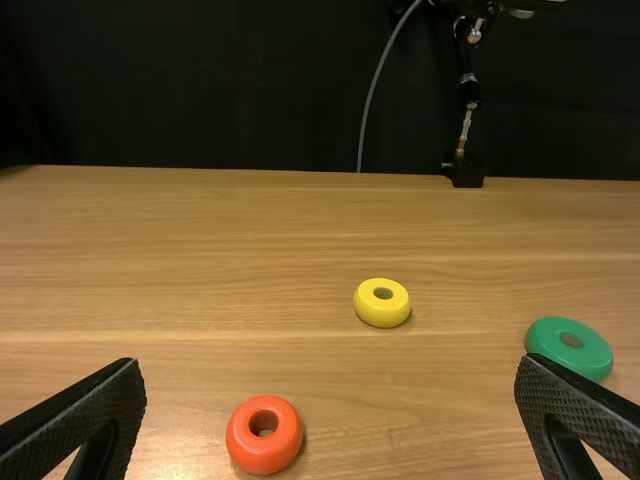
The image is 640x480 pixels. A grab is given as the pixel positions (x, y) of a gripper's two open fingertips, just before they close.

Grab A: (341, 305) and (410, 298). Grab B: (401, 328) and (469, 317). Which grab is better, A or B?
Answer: A

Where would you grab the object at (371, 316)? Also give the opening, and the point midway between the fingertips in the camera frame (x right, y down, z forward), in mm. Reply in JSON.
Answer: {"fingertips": [[340, 301], [421, 317]], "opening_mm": 68, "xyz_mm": [48, 60, 332]}

